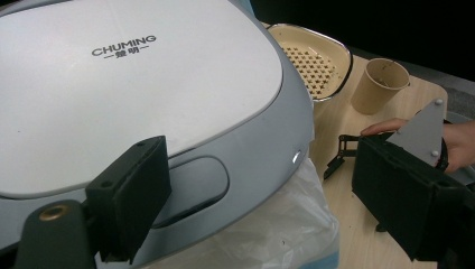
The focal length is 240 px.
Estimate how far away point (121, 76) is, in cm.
13.2
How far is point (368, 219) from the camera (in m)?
0.348
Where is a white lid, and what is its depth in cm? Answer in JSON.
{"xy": [86, 103], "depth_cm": 12.2}
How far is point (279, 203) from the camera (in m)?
0.119
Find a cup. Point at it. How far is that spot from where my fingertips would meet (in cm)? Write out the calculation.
Where the fingertips would meet: pixel (259, 148), depth ≈ 11.2 cm
Cup: pixel (384, 77), depth ≈ 44.2 cm
Ahead = object depth − fingertip depth = 44.2 − 11.2 = 33.0 cm
Right of the fingertips ≈ 26.2 cm
Down from the fingertips ≈ -11.0 cm
Total distance = √(ahead² + right² + down²) = √(33.0² + 26.2² + (-11.0)²) = 43.5 cm
